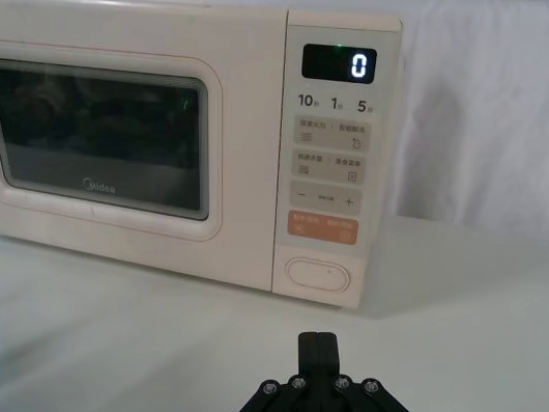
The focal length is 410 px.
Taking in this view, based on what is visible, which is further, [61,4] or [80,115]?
[80,115]

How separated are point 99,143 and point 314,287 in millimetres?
236

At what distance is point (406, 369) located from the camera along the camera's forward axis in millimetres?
318

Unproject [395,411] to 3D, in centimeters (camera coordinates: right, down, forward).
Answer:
(3.8, 6.4, 12.5)

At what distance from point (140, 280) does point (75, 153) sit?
0.448 feet

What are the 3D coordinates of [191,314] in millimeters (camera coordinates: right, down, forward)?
(-74, 97, 368)

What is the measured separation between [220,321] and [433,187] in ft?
1.421

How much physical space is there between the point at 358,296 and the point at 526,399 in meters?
0.146

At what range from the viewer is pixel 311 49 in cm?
29.0

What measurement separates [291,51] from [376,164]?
10.5 centimetres

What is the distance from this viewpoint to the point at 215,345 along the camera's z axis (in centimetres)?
33.6

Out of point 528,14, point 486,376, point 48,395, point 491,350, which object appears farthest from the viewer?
point 528,14

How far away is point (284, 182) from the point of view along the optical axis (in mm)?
335

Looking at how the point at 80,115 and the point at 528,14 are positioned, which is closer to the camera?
the point at 80,115

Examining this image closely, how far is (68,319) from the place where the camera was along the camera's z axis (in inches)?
14.04

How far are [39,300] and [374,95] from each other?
0.338m

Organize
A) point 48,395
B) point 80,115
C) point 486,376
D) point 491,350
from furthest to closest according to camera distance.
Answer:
point 80,115 → point 491,350 → point 486,376 → point 48,395

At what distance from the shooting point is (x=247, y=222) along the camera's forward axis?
0.360m

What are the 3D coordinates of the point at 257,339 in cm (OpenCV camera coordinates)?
(-1.4, 11.2, 34.3)

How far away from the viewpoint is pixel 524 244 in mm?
524

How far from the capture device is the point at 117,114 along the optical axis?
363mm

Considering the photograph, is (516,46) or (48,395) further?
(516,46)

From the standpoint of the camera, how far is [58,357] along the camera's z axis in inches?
12.49
